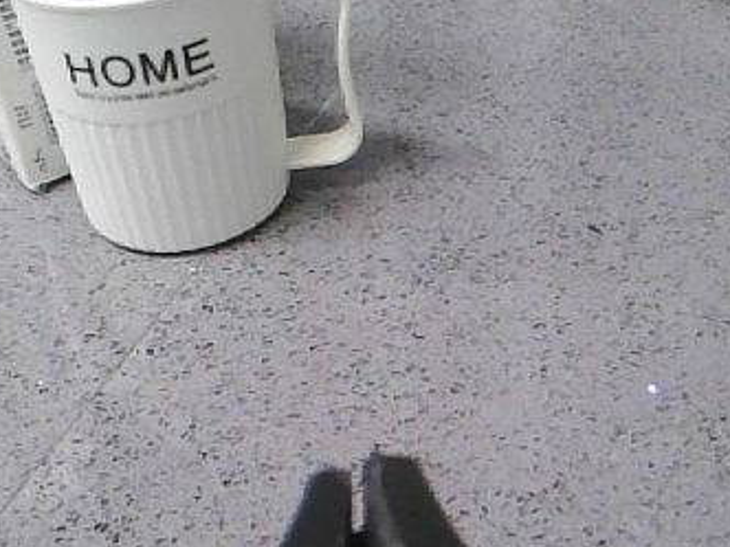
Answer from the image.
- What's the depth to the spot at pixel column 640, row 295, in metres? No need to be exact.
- 0.33 metres, roughly.
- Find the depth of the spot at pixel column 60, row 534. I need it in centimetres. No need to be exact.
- It's roughly 28 centimetres from the lens.
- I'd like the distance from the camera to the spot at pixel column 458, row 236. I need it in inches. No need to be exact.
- I'd say 14 inches.
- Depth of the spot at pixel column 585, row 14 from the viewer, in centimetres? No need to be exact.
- It's roughly 47 centimetres from the lens.
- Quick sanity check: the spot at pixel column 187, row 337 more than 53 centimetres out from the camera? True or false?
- false
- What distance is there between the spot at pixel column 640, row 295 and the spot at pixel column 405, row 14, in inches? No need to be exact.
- Around 9 inches, point to point.
